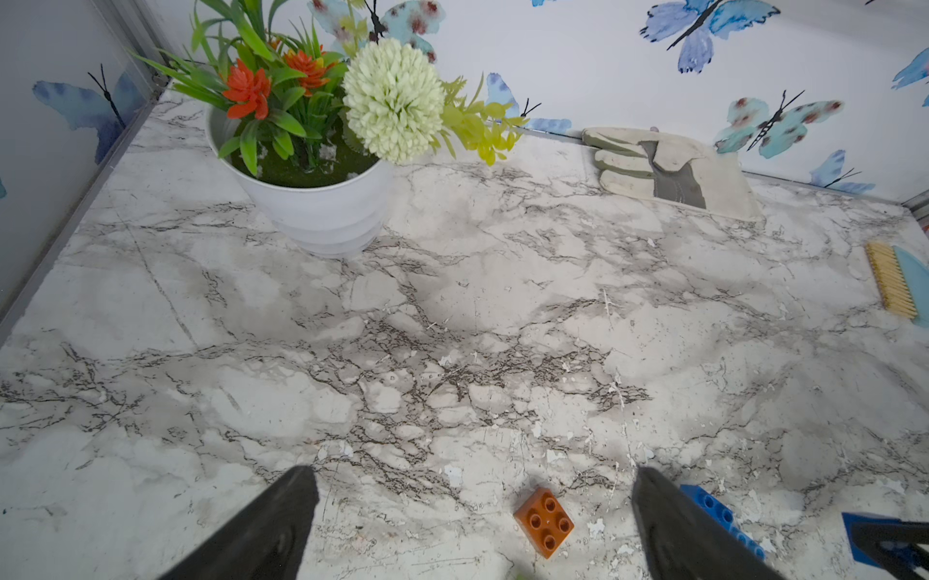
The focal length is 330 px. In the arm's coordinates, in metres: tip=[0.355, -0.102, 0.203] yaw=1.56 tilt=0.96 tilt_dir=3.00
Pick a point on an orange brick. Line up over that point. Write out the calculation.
Orange brick: at (545, 521)
Where the gripper would land: (424, 478)
Offset right in the image ≈ 0.091 m
Offset up in the image ≈ -0.027 m
Image right, in the arm's axes = (cos(yaw), sin(yaw)) = (cos(1.56), sin(1.56)) = (0.011, 1.000)
Image up, in the arm's axes = (-sin(yaw), cos(yaw)) = (-1.000, 0.011)
Move = offset right × image right + offset up × image up = 0.091 × (0.011, 1.000) + (-0.027) × (-1.000, 0.011) = (0.028, 0.091) m
Target = tip + move = (0.355, -0.102) + (0.028, 0.091) = (0.383, -0.011) m
Distance to move = √(0.028² + 0.091²) = 0.095 m
Lined up before moving (within 0.02 m)? 0.095 ≥ 0.02, so no
